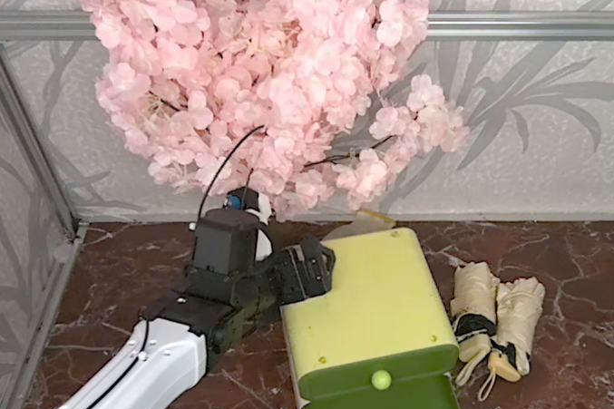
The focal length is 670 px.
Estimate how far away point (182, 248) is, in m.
1.192
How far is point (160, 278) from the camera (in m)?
1.152
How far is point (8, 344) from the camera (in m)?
1.083
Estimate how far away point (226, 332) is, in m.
0.642
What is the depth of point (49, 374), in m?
1.027
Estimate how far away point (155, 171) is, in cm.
75.8
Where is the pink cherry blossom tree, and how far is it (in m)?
(276, 53), 0.713 m
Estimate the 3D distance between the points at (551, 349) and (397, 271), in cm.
33.8
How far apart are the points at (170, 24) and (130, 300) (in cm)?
59.3
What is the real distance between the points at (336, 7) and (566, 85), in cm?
56.4
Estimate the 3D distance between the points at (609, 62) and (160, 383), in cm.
84.8
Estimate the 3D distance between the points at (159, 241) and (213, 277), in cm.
57.5
